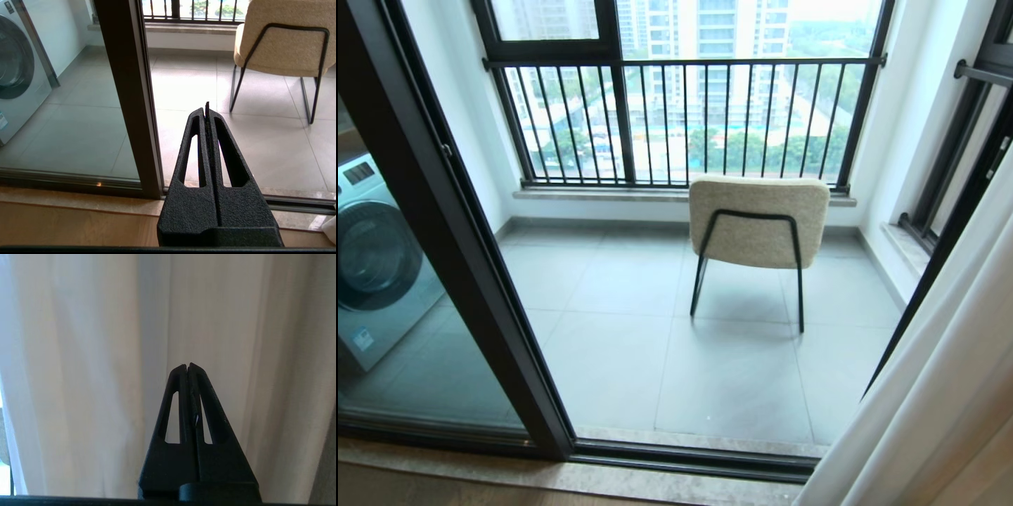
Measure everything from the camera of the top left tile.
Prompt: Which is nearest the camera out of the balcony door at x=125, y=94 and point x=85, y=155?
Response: The balcony door at x=125, y=94.

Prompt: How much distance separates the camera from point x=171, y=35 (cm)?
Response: Approximately 225.0cm.

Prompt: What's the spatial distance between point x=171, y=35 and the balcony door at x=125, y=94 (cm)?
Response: Approximately 171.1cm.

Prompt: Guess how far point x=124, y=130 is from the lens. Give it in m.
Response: Approximately 0.885m.

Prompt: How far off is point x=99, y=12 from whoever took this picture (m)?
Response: Approximately 0.574m.

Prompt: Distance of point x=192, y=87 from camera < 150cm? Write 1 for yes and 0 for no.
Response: 0

